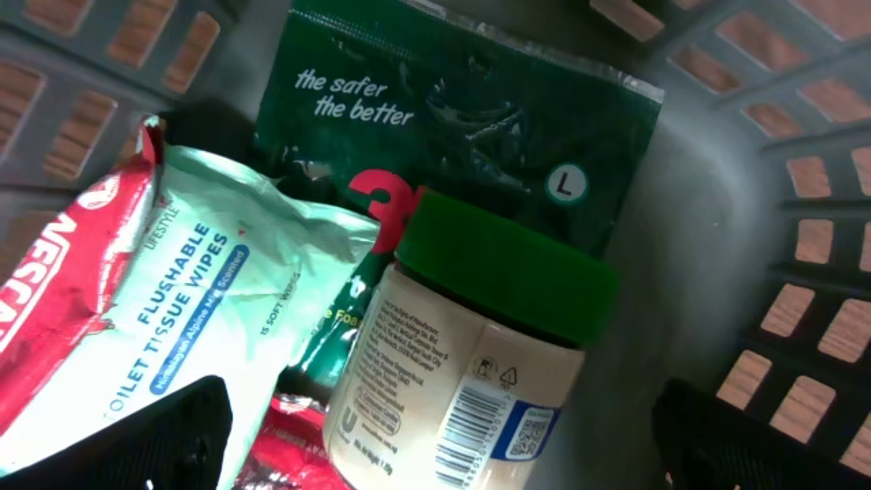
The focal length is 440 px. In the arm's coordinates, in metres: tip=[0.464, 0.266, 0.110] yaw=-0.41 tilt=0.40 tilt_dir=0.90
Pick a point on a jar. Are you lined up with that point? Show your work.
Jar: pixel (468, 355)
Where the gripper would land: (429, 379)
Gap right in the picture ≈ 0.009 m
Gap up in the picture ≈ 0.006 m
Picture right, in the arm's axes = (cos(yaw), sin(yaw)) = (cos(-0.41), sin(-0.41)) = (0.917, -0.399)
Picture up, in the arm's axes = (-sin(yaw), cos(yaw)) = (0.399, 0.917)
Move = gap right * picture right + gap up * picture up = 0.009 * (0.917, -0.399) + 0.006 * (0.399, 0.917) = (0.011, 0.002) m
Target = tip + move = (0.464, 0.266) + (0.011, 0.002) = (0.475, 0.268) m
Distance to move = sqrt(0.011^2 + 0.002^2) = 0.011 m
Lined up (within 0.02 m)? 0.011 < 0.02, so yes
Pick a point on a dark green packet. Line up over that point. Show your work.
Dark green packet: pixel (463, 123)
Where the gripper would land: (429, 379)
Gap right in the picture ≈ 0.017 m
Gap up in the picture ≈ 0.074 m
Picture right, in the arm's axes = (cos(yaw), sin(yaw)) = (cos(-0.41), sin(-0.41)) = (0.917, -0.399)
Picture up, in the arm's axes = (-sin(yaw), cos(yaw)) = (0.399, 0.917)
Move = gap right * picture right + gap up * picture up = 0.017 * (0.917, -0.399) + 0.074 * (0.399, 0.917) = (0.045, 0.061) m
Target = tip + move = (0.464, 0.266) + (0.045, 0.061) = (0.509, 0.327) m
Distance to move = sqrt(0.045^2 + 0.061^2) = 0.076 m
Lined up before moving (within 0.02 m)? 0.076 >= 0.02, so no
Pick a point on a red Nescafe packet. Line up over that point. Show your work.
Red Nescafe packet: pixel (41, 368)
Where the gripper would land: (429, 379)
Gap right in the picture ≈ -0.102 m
Gap up in the picture ≈ -0.002 m
Picture right, in the arm's axes = (cos(yaw), sin(yaw)) = (cos(-0.41), sin(-0.41)) = (0.917, -0.399)
Picture up, in the arm's axes = (-sin(yaw), cos(yaw)) = (0.399, 0.917)
Move = gap right * picture right + gap up * picture up = -0.102 * (0.917, -0.399) + (-0.002) * (0.399, 0.917) = (-0.094, 0.039) m
Target = tip + move = (0.464, 0.266) + (-0.094, 0.039) = (0.370, 0.305) m
Distance to move = sqrt((-0.094)^2 + 0.039^2) = 0.102 m
Lined up before moving (within 0.02 m)? 0.102 >= 0.02, so no
